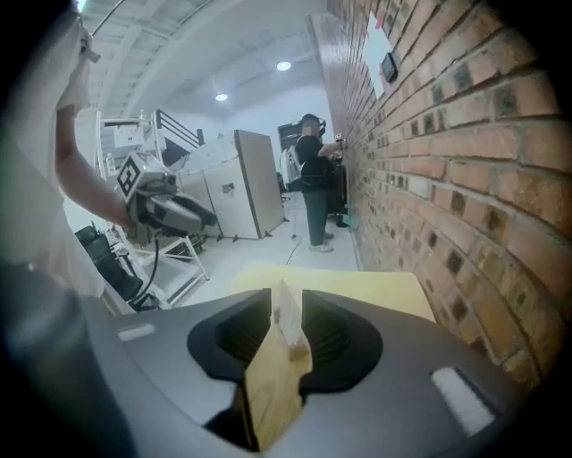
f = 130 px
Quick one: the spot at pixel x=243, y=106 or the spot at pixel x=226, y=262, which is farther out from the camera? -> The farther one is the spot at pixel x=243, y=106.
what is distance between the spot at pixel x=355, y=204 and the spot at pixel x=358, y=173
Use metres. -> It comes to 0.43 meters.
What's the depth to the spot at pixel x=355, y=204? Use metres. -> Estimated at 1.51 meters.
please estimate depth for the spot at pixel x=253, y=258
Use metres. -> The camera is 1.80 meters from the spot at pixel x=253, y=258.
